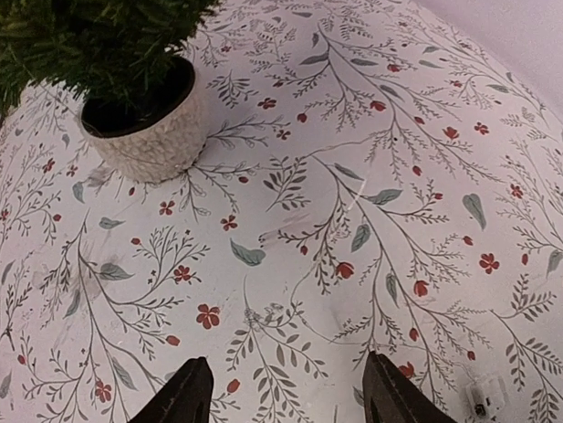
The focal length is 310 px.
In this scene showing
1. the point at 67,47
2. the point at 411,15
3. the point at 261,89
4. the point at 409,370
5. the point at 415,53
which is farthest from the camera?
the point at 411,15

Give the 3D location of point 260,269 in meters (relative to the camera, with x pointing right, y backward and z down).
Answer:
(-0.014, -0.203, 0.039)

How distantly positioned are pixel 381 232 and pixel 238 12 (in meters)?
0.40

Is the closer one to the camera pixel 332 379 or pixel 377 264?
pixel 332 379

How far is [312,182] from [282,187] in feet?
0.08

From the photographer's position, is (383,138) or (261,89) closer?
(383,138)

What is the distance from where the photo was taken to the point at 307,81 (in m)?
0.30

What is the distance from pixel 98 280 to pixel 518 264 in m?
0.32

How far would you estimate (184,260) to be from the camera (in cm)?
21.0

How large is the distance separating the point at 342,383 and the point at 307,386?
21 mm

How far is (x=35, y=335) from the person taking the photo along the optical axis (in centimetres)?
18.3

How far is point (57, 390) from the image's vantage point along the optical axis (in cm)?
16.2

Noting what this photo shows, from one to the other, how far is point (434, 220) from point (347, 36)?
10.50 inches

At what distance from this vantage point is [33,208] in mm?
247

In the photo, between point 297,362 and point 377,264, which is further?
point 377,264

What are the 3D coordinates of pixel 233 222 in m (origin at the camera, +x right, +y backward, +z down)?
(-0.035, -0.223, 0.008)

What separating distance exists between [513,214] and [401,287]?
0.402ft

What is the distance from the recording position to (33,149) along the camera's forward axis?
29.4 cm

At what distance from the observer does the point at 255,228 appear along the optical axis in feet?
0.72

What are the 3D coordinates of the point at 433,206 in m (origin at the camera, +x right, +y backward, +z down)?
(0.115, -0.216, -0.004)

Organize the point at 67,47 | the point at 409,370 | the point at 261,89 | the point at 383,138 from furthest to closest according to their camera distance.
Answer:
the point at 261,89, the point at 383,138, the point at 409,370, the point at 67,47

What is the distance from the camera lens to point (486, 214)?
0.686 ft

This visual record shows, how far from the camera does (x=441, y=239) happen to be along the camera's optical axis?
0.665ft
